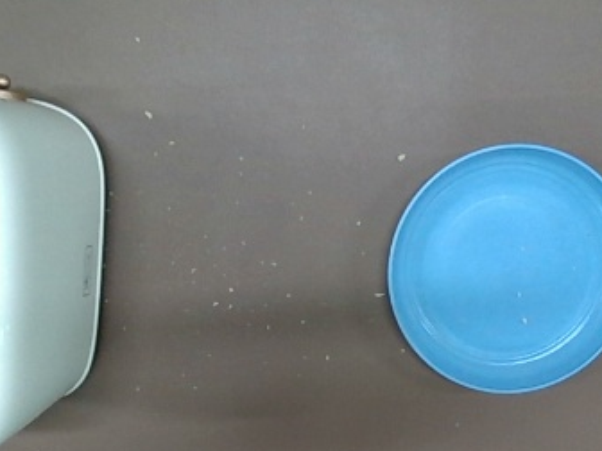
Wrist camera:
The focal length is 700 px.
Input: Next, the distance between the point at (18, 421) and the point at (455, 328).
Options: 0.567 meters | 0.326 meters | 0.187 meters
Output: 0.326 meters
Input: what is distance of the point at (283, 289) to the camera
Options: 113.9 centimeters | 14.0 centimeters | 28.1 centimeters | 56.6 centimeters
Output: 56.6 centimeters
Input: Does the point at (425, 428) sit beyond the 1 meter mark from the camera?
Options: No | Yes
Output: No
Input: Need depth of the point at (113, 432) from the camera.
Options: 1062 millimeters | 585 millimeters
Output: 585 millimeters
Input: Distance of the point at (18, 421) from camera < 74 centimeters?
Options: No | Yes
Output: Yes
